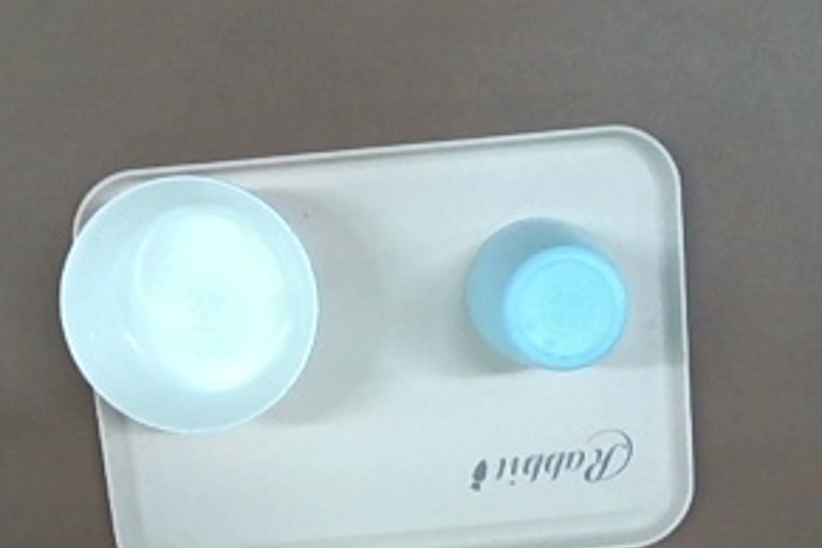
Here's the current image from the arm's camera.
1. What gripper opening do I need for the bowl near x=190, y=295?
The real width of the bowl near x=190, y=295 is roughly 11.8 centimeters.
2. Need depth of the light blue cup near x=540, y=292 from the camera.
The light blue cup near x=540, y=292 is at a depth of 46.8 centimeters.
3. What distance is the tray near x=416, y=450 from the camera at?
Along the camera's viewing axis, the tray near x=416, y=450 is 58.0 centimeters out.
